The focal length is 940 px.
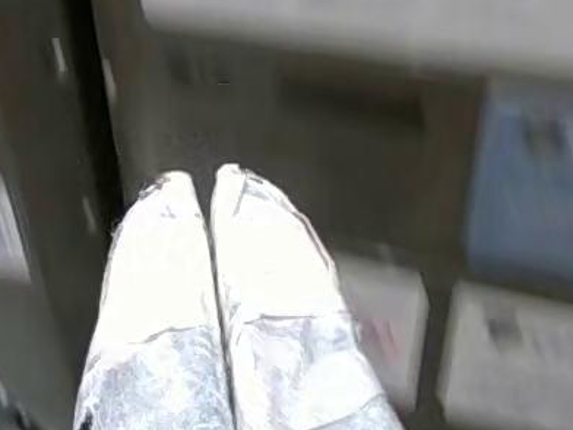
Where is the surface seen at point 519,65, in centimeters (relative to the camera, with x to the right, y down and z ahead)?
(10.2, -6.7, 45.4)

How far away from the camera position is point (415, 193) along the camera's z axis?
1.709 feet

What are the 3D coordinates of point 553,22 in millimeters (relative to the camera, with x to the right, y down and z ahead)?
(112, -83, 437)

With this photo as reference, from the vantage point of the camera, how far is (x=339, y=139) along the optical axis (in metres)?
0.514

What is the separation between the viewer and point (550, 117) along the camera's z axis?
46.8 cm

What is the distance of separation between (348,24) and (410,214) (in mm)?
117

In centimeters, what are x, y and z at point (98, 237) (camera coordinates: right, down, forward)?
(-14.1, 1.7, 70.0)

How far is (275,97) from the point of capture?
51.0 cm

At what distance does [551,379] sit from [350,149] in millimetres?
186

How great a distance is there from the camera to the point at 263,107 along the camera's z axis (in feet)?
1.698

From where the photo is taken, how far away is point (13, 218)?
67.3 centimetres

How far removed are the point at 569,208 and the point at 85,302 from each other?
0.388m

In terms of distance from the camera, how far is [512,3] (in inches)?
17.20

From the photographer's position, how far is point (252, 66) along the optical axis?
0.502m

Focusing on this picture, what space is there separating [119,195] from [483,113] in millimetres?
301

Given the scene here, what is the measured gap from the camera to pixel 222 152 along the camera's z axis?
0.541m
